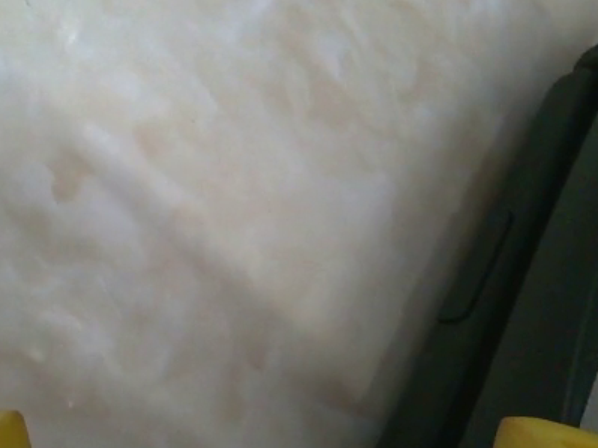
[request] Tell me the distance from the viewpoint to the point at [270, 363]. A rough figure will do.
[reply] 169 millimetres
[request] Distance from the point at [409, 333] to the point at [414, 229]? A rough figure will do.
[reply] 34 millimetres
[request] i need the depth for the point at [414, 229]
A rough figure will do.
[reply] 200 millimetres
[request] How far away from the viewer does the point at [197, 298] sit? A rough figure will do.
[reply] 160 millimetres
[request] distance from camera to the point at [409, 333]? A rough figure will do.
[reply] 194 millimetres
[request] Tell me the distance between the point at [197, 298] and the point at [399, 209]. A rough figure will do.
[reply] 76 millimetres
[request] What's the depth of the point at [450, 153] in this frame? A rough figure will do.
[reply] 210 millimetres
